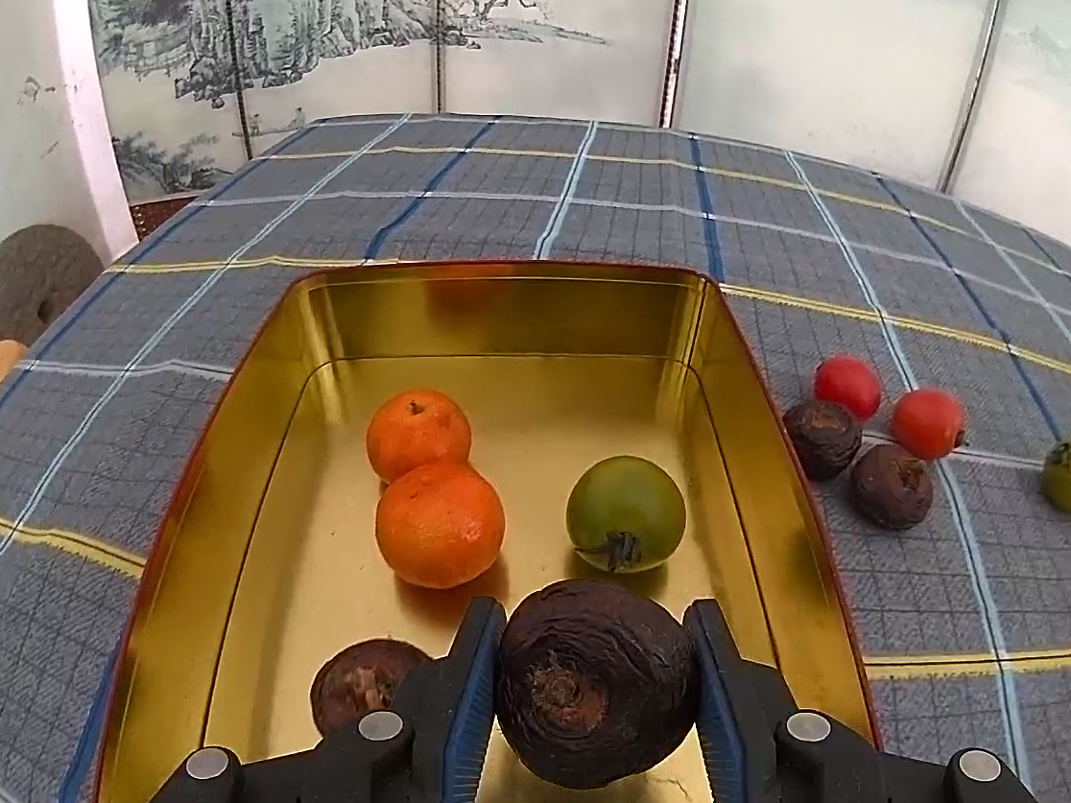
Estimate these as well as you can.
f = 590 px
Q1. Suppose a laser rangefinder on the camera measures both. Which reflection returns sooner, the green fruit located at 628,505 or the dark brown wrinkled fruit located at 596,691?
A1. the dark brown wrinkled fruit

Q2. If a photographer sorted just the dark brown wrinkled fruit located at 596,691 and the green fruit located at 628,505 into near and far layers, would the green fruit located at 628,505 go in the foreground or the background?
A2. the background

